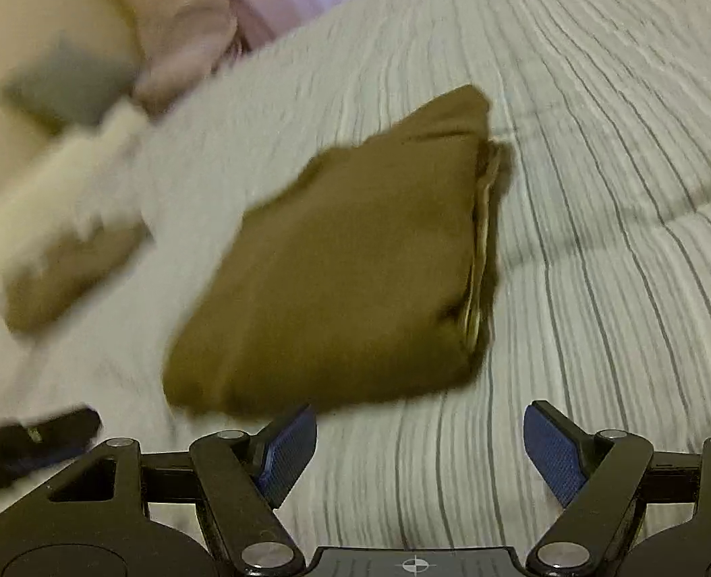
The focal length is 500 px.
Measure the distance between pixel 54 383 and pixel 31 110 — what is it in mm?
1323

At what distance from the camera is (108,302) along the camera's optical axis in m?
0.603

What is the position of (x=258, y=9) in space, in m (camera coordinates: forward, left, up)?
(1.840, 0.433, 1.146)

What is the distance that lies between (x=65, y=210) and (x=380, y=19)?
0.972m

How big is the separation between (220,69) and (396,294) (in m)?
1.712

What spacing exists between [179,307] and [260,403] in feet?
0.657

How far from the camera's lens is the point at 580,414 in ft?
0.588

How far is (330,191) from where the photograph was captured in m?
0.335

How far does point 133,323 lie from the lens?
50.0 cm

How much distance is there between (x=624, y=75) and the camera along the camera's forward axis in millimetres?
347

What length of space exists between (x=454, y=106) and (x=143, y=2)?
2.171m

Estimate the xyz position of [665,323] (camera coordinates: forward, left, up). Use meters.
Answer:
(0.183, -0.130, -0.015)

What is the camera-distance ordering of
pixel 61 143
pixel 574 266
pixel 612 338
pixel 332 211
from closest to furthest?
1. pixel 612 338
2. pixel 574 266
3. pixel 332 211
4. pixel 61 143

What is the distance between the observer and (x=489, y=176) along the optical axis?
0.308 meters

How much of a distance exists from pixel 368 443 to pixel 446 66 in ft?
1.595

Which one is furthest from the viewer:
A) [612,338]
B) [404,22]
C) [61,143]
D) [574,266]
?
[61,143]

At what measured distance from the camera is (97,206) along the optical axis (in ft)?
3.442

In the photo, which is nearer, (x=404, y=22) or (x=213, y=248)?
(x=213, y=248)

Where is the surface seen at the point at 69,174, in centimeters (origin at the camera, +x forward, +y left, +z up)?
(130.8, 86.2, 33.3)

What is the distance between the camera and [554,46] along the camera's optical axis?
45.9cm

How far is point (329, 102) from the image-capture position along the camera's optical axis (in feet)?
2.307

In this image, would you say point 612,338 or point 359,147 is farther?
point 359,147

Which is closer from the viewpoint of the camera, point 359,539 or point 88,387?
point 359,539
